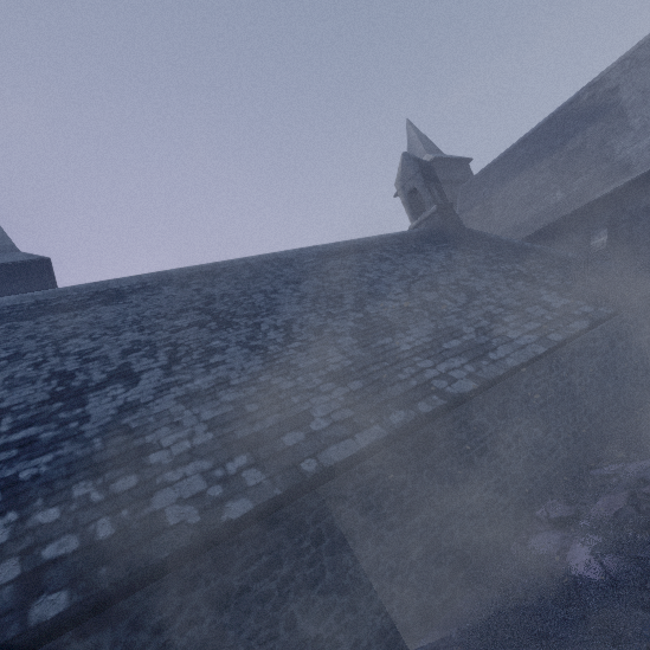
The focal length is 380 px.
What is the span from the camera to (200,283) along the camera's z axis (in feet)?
38.0

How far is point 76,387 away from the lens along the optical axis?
22.2ft

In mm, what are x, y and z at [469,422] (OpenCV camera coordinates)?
(2775, 1881, 7235)

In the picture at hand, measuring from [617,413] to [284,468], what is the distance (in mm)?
9335

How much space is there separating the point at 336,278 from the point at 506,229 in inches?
576

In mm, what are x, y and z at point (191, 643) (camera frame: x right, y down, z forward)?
(-1525, 3631, 4096)

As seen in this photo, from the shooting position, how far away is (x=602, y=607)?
4.50 metres

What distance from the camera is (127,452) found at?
5.42 m

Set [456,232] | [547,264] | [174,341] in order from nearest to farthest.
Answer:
[174,341], [547,264], [456,232]

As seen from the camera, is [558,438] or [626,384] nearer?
[558,438]

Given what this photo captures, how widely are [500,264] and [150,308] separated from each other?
12.0 m

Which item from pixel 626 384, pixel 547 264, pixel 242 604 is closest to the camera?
pixel 242 604

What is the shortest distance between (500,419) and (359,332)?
355 cm

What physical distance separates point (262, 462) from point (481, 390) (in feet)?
14.8

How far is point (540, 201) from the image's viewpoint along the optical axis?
2061 cm

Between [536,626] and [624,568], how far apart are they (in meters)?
1.45

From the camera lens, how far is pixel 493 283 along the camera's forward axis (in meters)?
12.5

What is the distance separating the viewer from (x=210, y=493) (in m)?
4.91

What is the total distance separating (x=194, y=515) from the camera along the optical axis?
460 centimetres

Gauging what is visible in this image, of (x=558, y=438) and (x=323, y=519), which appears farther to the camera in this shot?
(x=558, y=438)

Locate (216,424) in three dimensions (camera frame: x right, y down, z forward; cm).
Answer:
(-177, 162, 604)

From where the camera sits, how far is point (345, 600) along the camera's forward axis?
5.06 m

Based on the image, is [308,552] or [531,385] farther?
[531,385]
